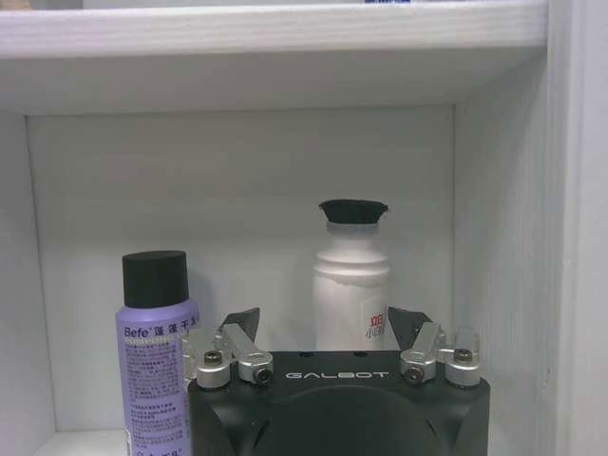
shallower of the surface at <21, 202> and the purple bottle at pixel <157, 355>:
The purple bottle at pixel <157, 355>.
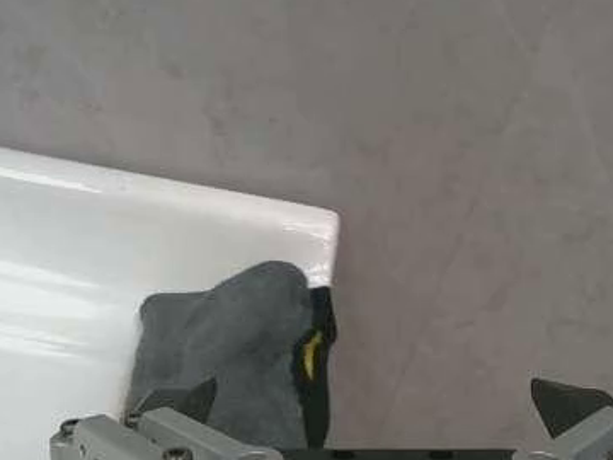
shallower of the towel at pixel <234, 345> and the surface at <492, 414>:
The towel at pixel <234, 345>.
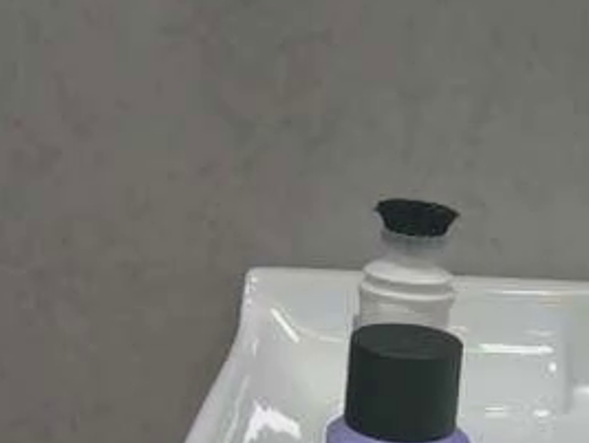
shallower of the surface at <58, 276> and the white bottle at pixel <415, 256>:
The white bottle at pixel <415, 256>.
